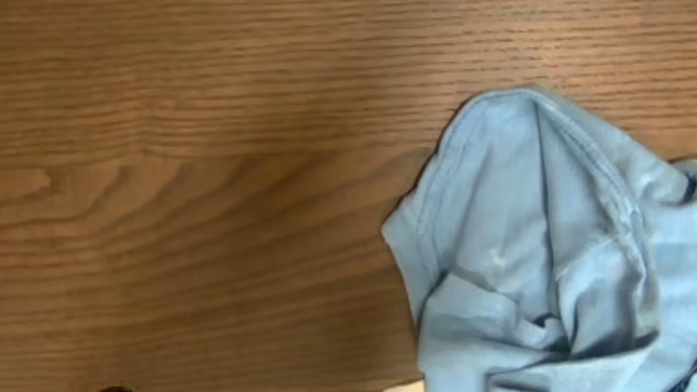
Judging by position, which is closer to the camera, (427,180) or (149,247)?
(427,180)

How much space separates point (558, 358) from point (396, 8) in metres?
0.185

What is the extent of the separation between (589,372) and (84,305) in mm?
251

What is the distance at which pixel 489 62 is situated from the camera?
0.280 metres

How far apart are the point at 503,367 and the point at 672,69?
0.166 meters

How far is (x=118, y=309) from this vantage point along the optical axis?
315 mm

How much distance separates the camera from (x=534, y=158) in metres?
0.280

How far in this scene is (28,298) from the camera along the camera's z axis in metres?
0.319

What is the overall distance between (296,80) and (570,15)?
0.443 feet

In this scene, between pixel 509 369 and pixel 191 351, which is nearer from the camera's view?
pixel 509 369

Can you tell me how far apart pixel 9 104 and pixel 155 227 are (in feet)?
0.297

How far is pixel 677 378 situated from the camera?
26.5 cm

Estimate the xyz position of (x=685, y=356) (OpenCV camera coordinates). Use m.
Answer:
(0.163, 0.078, 0.264)

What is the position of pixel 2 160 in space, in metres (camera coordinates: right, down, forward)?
(-0.168, -0.017, 0.312)

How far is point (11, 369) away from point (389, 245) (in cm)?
20.6

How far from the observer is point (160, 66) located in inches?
11.74

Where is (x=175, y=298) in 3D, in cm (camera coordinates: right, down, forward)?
(-8.6, 5.2, 31.1)

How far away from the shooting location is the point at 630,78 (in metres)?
0.272

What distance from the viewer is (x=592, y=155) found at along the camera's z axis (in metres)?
0.255

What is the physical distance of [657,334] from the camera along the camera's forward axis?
250mm

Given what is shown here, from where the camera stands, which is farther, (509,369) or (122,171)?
(122,171)
